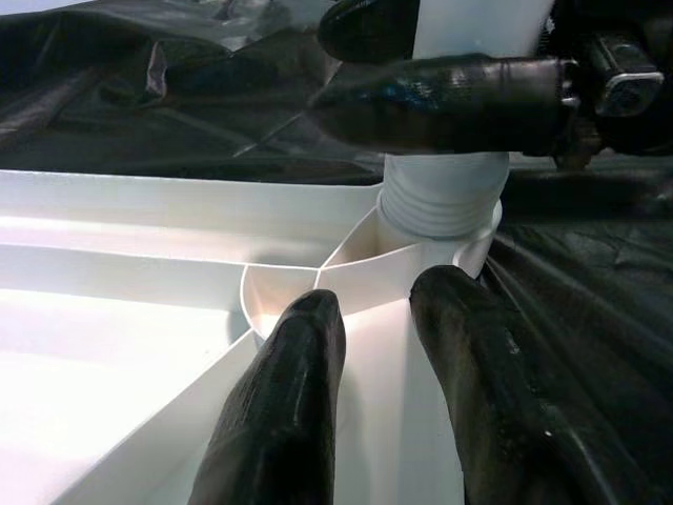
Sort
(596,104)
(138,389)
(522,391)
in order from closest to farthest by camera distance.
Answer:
1. (522,391)
2. (596,104)
3. (138,389)

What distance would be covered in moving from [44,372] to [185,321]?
0.182ft

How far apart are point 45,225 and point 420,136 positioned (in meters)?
0.202

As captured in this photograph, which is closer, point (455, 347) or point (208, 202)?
point (455, 347)

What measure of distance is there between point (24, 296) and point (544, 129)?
0.735ft

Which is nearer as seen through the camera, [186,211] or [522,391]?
[522,391]

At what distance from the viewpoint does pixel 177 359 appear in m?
0.168

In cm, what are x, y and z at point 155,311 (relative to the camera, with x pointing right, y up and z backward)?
(-8.2, -2.6, -18.8)

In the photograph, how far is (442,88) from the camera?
4.03 inches

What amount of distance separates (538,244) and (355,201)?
0.286ft

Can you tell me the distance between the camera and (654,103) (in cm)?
10.3

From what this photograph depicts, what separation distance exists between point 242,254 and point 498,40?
0.465 feet

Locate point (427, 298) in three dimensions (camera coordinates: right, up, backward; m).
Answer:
(0.018, -0.010, -0.092)

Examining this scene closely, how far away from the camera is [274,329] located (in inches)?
3.06

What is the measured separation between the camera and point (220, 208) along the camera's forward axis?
20.4 cm

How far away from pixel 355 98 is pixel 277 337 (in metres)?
0.063

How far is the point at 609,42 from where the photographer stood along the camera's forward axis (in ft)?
0.343

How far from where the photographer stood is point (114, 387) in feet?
0.527

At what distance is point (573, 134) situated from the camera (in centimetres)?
11.1

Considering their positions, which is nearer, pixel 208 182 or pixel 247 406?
pixel 247 406

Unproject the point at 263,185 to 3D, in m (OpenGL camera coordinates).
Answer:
(-0.036, 0.031, -0.196)

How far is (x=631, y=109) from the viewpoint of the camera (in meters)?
0.104

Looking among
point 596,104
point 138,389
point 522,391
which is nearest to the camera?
point 522,391
